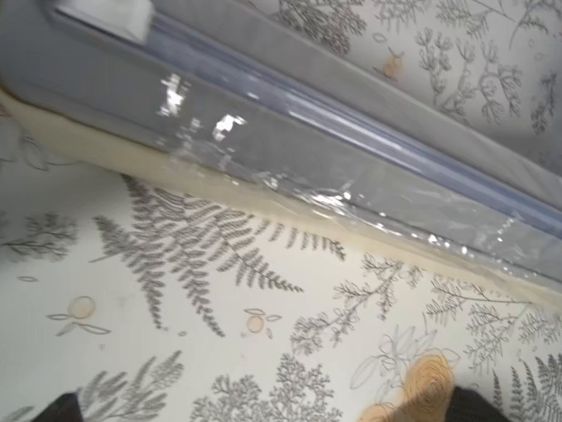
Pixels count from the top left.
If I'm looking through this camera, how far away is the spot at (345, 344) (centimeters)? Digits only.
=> 19.6
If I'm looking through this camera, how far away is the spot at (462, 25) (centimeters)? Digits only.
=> 24.4
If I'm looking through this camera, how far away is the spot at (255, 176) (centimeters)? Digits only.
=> 11.2
